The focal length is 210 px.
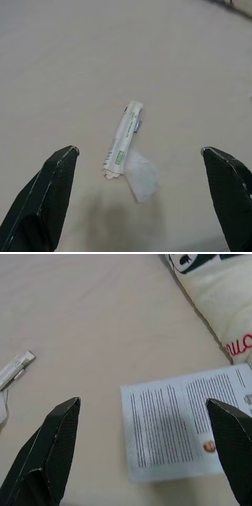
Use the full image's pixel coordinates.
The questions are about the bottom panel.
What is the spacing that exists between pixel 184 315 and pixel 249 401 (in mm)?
196

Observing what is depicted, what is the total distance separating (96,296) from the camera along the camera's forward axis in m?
0.47

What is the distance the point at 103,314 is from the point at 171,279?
16.2cm

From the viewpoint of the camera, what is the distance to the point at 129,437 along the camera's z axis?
0.32 metres

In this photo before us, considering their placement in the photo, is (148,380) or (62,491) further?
(148,380)

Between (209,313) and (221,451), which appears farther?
(209,313)

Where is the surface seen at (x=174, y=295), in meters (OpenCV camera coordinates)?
(0.097, -0.170, 0.429)

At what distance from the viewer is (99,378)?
384 mm

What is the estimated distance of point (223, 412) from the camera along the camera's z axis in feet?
0.31

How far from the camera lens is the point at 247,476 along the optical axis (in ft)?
0.25

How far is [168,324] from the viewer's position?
1.321 feet

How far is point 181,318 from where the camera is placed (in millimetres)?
402

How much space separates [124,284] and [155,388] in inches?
10.38

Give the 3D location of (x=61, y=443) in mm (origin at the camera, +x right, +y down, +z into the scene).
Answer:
(-24, 23, 80)

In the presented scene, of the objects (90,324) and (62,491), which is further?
(90,324)

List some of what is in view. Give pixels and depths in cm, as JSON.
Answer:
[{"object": "printed white leaflet", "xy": [189, 422], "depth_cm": 30.8}]

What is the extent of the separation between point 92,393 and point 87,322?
16.0 centimetres

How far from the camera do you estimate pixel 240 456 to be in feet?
0.26
